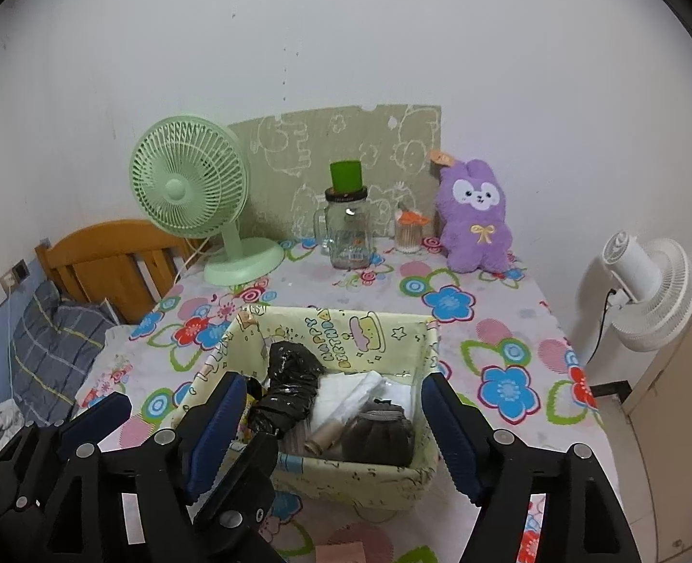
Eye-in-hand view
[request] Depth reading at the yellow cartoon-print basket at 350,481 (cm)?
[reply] 15.5
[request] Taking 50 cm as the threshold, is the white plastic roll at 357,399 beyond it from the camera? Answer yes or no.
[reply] No.
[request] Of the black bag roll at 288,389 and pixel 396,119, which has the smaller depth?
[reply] black bag roll at 288,389
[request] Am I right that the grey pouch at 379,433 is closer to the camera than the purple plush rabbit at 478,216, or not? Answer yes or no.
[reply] Yes.
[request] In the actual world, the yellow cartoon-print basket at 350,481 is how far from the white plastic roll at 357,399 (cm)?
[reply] 8.7
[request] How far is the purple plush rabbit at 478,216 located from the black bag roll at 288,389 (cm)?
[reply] 41.4
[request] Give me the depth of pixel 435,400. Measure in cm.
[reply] 10.1
